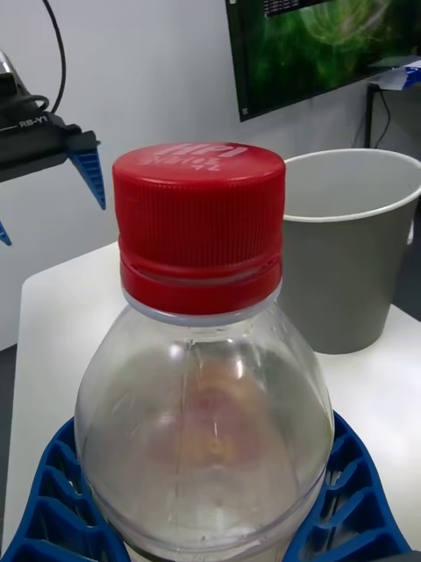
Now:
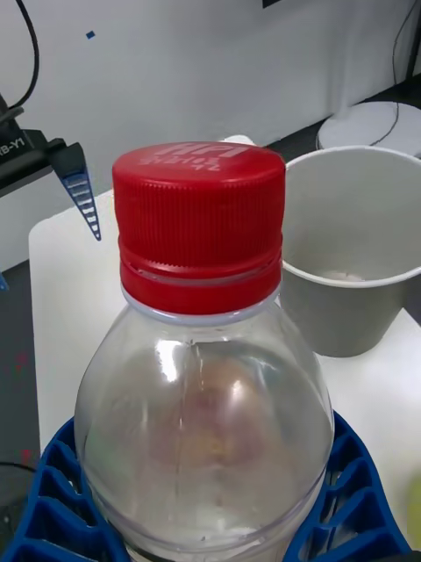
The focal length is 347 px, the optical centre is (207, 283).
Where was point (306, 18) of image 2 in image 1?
[275, 137]
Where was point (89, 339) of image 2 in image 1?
[76, 363]
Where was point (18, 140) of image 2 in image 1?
[42, 117]
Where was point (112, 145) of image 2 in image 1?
[107, 234]
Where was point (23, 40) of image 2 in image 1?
hidden
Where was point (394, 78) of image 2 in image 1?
hidden
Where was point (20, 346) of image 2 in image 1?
out of view
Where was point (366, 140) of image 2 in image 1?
hidden
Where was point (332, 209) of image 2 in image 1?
[316, 214]
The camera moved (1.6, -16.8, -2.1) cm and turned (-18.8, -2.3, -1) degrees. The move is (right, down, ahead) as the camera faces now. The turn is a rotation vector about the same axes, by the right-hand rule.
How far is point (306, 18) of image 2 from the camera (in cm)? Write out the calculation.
In image 1: (275, 137)
Lens distortion: too large to triangulate
Estimated depth ~ 160.0 cm
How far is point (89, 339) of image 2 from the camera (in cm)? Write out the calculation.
In image 1: (76, 363)
Lens distortion: small
Corrected for the turn = (76, 363) rotated by (18.8, 2.3, 1) degrees = (94, 245)
Shift in y = 245 - 339 = -94 px
Pixels from centre = 245 - 283 = -38 px
Depth = (focal length * move down - pixels from centre * move ahead) / shift = (347 * (-16.8) - (-38) * (-2.1)) / (-94) = (-5829.6 - 79.8) / (-94) = -5909.4 / (-94) = 62.9 cm
